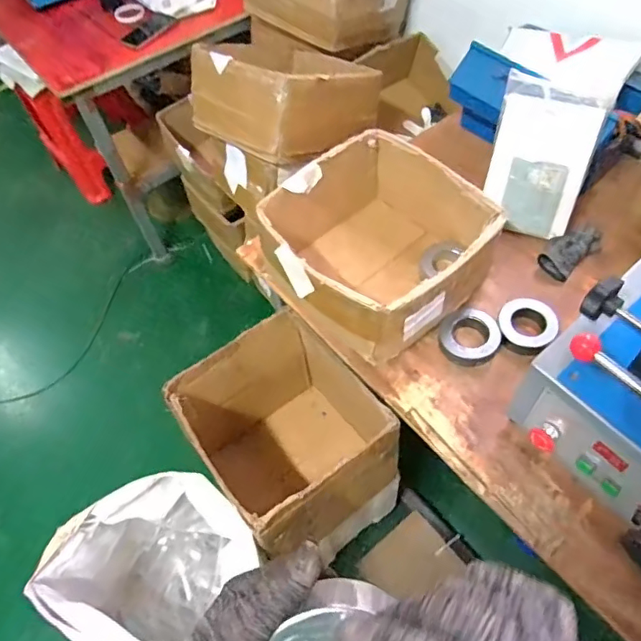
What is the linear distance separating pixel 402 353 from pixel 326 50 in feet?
2.60

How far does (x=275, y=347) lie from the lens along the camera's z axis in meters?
1.06

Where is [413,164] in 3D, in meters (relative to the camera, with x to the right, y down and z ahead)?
(0.175, -0.292, 0.997)

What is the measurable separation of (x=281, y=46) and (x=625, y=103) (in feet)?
2.71

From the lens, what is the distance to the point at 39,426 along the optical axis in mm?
1612

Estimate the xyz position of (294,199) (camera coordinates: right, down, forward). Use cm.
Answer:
(-4.6, -21.9, 97.2)

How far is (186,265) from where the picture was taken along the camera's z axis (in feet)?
6.51

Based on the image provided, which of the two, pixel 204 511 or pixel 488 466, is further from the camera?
pixel 204 511

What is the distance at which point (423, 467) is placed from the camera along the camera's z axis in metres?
1.40

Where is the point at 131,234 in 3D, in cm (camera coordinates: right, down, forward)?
(-78.5, -35.7, 226.5)

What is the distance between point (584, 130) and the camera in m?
0.96

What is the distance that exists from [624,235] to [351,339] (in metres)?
0.61

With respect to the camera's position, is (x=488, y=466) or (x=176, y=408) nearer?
(x=488, y=466)

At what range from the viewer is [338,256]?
105.2cm

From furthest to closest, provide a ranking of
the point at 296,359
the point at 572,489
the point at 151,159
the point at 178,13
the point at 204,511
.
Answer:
the point at 151,159
the point at 178,13
the point at 296,359
the point at 204,511
the point at 572,489

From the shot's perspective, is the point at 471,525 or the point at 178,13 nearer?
the point at 471,525

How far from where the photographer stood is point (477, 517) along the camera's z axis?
1319 millimetres

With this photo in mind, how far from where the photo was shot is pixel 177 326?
1.86 metres

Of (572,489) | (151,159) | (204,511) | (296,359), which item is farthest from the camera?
(151,159)

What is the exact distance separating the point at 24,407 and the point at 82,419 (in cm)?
20.7

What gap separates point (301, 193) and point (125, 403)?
0.99 m

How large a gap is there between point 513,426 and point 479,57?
742 millimetres

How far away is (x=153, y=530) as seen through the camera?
3.667 ft
